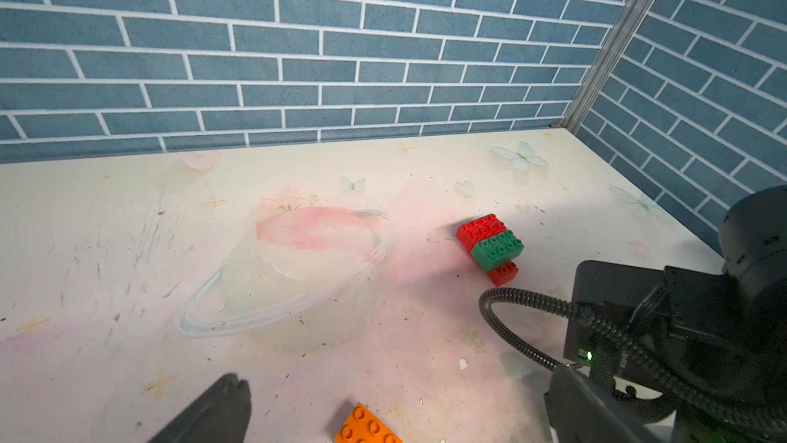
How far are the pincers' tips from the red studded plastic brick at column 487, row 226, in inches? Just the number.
14.2
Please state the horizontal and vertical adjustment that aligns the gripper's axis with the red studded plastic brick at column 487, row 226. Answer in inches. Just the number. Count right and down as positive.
(4.7, 5.8)
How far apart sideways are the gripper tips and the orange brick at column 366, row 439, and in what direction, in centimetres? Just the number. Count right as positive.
-2.6
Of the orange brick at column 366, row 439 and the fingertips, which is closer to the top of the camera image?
the fingertips
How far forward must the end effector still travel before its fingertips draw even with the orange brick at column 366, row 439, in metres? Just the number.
0.088
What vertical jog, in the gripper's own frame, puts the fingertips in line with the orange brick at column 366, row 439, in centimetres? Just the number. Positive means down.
19.8
